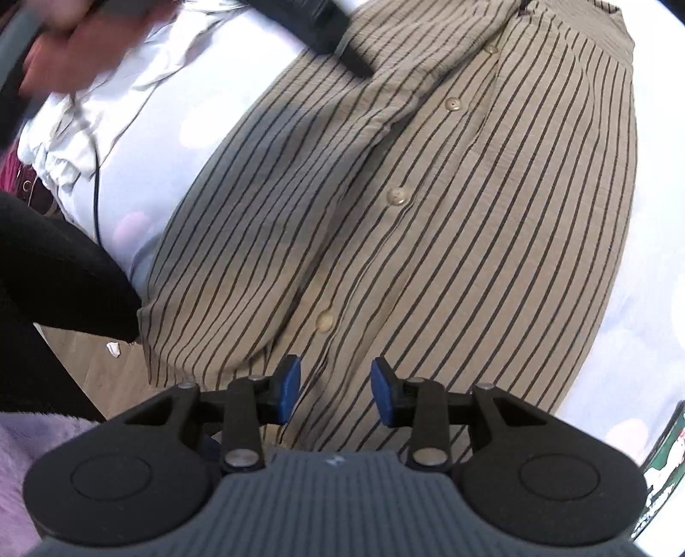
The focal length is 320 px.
- Estimate how far from the lens the spot at (518, 133) is. Give it in mm. Leave out the unit.
= 201
- Estimate how far from the lens the spot at (388, 47) is. Give it in mm. Leave out the unit.
= 238
- Estimate how far from the lens the spot at (534, 270) is. Give it in mm. Leave out the unit.
= 184
- Estimate how far from the lens the spot at (513, 64) is. Give it in mm. Leave out the unit.
= 216
- Estimate how far from the lens the spot at (287, 182) is. Give it in mm. Leave out the unit.
= 225
